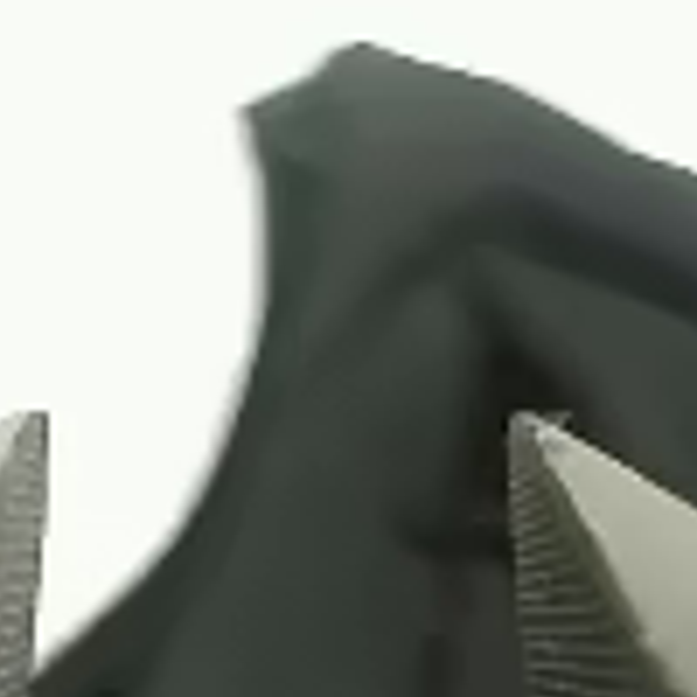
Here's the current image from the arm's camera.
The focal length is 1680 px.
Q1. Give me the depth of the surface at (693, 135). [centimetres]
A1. 36.6 centimetres

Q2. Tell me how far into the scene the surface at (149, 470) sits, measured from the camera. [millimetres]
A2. 366 millimetres

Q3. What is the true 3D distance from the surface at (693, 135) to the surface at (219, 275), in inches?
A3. 4.2 inches

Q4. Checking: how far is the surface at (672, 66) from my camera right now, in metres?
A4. 0.360 metres

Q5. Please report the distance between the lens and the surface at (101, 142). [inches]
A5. 13.4 inches

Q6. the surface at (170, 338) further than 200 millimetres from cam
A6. yes

